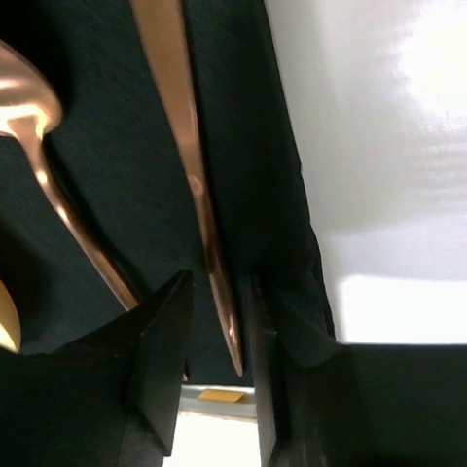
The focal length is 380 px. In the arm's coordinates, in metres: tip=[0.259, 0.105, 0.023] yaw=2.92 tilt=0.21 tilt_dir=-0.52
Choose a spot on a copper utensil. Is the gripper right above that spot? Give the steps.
Copper utensil: pixel (160, 19)
Where the gripper would land: (219, 279)
Error right in the image ≈ -0.012 m
Error up in the image ≈ 0.092 m
Image right, in the arm's axes = (cos(yaw), sin(yaw)) = (cos(2.92), sin(2.92)) = (-0.976, 0.220)
Image up, in the arm's axes = (-sin(yaw), cos(yaw)) = (-0.220, -0.976)
Move = error right * image right + error up * image up = -0.012 * (-0.976, 0.220) + 0.092 * (-0.220, -0.976) = (-0.009, -0.092) m
New position = tip + move = (0.259, 0.105) + (-0.009, -0.092) = (0.250, 0.013) m
Distance to move = sqrt((-0.009)^2 + (-0.092)^2) = 0.092 m
Lined up (within 0.02 m)? 0.092 >= 0.02, so no
